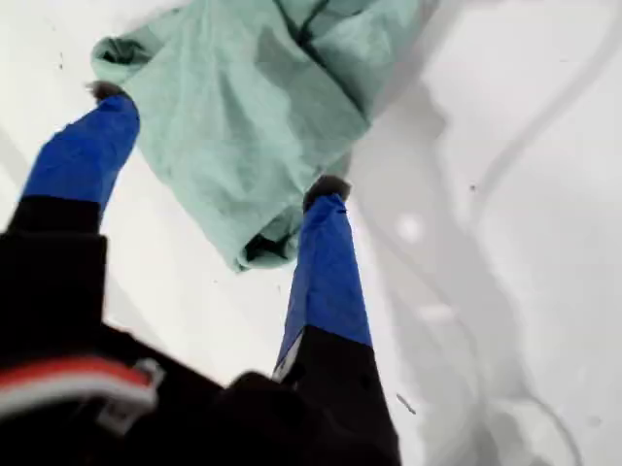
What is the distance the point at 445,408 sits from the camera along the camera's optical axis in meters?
0.307

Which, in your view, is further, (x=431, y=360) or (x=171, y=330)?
(x=171, y=330)

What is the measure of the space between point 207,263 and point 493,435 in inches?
9.09

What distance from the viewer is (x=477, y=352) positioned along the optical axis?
0.279 m

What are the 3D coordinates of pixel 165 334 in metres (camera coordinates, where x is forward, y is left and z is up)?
(0.425, 0.126, -0.090)

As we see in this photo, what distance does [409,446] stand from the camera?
1.086ft

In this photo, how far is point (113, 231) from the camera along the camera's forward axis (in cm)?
42.3

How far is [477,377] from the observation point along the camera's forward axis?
0.937 ft

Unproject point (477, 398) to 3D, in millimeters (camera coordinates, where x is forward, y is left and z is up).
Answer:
(291, -103, -101)

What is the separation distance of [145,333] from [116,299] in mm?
43

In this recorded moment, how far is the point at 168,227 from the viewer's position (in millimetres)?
384

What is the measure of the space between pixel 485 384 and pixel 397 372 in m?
0.056

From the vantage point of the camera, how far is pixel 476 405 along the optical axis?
0.963 feet

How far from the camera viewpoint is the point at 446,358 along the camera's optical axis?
0.293 meters

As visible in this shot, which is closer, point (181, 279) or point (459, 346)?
point (459, 346)

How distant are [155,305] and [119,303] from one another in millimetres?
50
